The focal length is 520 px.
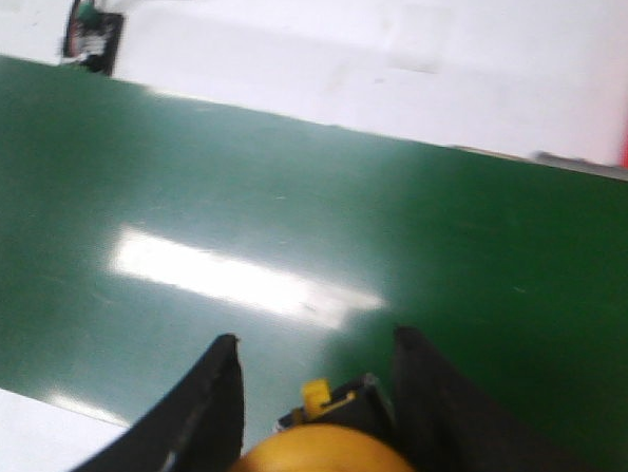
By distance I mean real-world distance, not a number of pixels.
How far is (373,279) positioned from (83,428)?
0.640 ft

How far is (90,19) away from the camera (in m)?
0.331

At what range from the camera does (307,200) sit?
227 millimetres

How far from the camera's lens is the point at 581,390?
0.201 m

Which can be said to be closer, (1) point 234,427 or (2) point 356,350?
(1) point 234,427

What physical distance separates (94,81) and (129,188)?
0.186 feet

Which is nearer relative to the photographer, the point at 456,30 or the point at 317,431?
the point at 317,431

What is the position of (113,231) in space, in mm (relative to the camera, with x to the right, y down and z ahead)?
(-91, -2, 237)

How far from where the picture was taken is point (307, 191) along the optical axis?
228 mm

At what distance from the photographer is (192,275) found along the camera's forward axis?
0.752 feet

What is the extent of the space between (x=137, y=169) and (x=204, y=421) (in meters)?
0.182

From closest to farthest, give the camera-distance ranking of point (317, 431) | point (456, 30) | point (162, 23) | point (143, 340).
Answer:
point (317, 431), point (143, 340), point (456, 30), point (162, 23)

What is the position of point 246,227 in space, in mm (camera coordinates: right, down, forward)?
(-30, -4, 229)

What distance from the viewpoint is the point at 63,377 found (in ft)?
0.754

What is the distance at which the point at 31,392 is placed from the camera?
0.231 m

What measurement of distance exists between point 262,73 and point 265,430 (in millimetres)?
205

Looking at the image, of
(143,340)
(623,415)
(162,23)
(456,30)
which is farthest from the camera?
(162,23)

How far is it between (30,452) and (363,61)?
0.971ft

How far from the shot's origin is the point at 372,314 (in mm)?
216

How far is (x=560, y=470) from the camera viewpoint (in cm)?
6.4

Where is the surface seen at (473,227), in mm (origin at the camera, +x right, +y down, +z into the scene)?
(66, -4, 215)

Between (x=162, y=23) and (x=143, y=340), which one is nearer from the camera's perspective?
(x=143, y=340)

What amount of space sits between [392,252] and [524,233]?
0.053m
